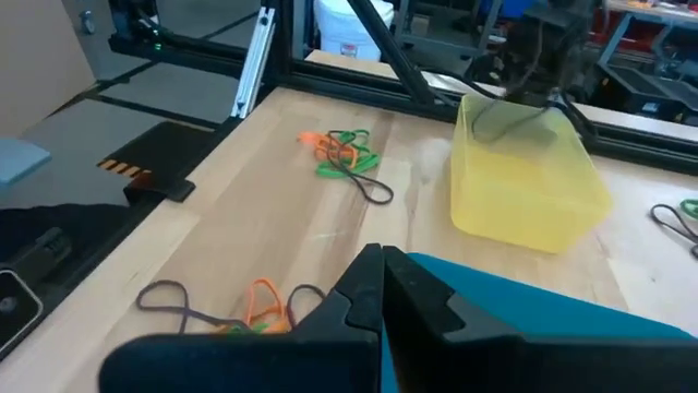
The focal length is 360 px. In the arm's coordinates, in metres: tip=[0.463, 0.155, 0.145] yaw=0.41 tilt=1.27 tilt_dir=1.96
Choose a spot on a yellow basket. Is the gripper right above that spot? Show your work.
Yellow basket: pixel (507, 153)
Where the gripper would land: below the image
Gap right in the image ≈ 0.202 m
Gap up in the image ≈ 0.321 m
Image right, in the arm's axes = (cos(yaw), sin(yaw)) = (cos(0.41), sin(0.41)) = (0.917, 0.399)
Image up, in the arm's axes = (-sin(yaw), cos(yaw)) = (-0.399, 0.917)
Move = gap right * image right + gap up * image up = 0.202 * (0.917, 0.399) + 0.321 * (-0.399, 0.917) = (0.057, 0.375) m
New position = tip + move = (0.463, 0.155) + (0.057, 0.375) = (0.520, 0.530) m
Length of the move = sqrt(0.057^2 + 0.375^2) = 0.379 m
Lined up (within 0.02 m)? 0.379 >= 0.02, so no
